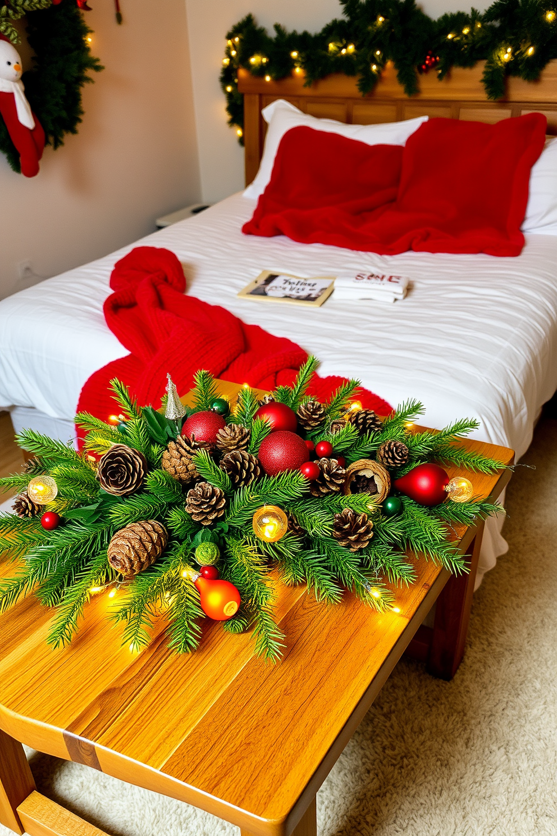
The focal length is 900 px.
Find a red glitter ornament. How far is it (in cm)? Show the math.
Location: (282, 452)
Edges: (259, 460), (305, 445)
Size in the image = √((305 − 259)² + (460 − 445)²) = 48 px
Real size ≈ 8.0 cm
Depth = focal length × real size / size in the image = 900 × 8.0 / 48 = 150.0 cm
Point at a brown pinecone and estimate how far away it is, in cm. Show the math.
Location: (137, 546)
Edges: (112, 567), (164, 526)
Size in the image = √((164 − 112)² + (567 − 526)²) = 66 px
Real size ≈ 10.2 cm
Depth = focal length × real size / size in the image = 900 × 10.2 / 66 = 139.1 cm
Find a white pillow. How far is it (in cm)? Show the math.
Location: (296, 117)
Edges: (265, 144), (426, 119)
Size in the image = √((426 − 265)² + (144 − 119)²) = 163 px
Real size ≈ 59.5 cm
Depth = focal length × real size / size in the image = 900 × 59.5 / 163 = 328.5 cm
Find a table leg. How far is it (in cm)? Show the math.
Location: (453, 618)
Edges: (438, 676), (482, 524)
Size in the image = √((482 − 438)² + (676 − 524)²) = 158 px
Real size ≈ 32.8 cm
Depth = focal length × real size / size in the image = 900 × 32.8 / 158 = 186.8 cm
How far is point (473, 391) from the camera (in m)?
1.969
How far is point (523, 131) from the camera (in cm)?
288.0
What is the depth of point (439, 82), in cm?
316.9
